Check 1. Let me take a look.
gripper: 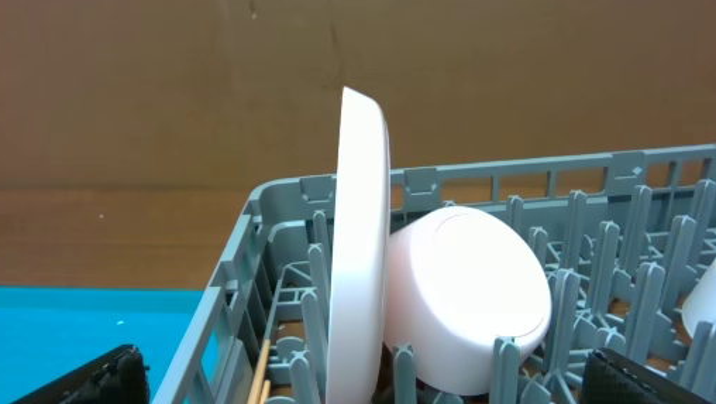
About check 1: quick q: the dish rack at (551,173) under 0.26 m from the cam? no
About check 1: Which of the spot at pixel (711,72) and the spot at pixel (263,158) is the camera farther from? the spot at pixel (263,158)
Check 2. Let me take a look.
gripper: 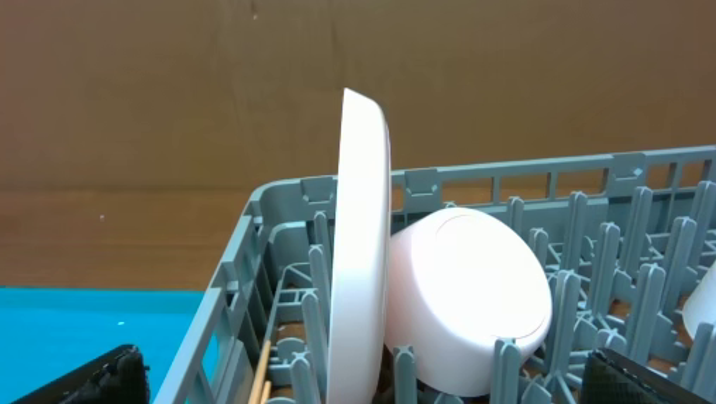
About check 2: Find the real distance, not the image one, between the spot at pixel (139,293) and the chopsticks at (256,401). 0.204 m
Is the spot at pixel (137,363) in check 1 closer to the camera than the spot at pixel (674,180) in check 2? yes
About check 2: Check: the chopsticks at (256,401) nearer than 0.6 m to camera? yes
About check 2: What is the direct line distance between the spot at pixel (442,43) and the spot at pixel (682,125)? 0.300 m
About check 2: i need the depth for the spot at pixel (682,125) 0.533 m
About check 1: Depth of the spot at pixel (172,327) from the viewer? 0.398 m
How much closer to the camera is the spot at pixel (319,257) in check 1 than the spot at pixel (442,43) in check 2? 0.220 m
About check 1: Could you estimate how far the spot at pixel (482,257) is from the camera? 0.271 m
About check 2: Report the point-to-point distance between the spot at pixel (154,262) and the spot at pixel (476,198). 0.357 m
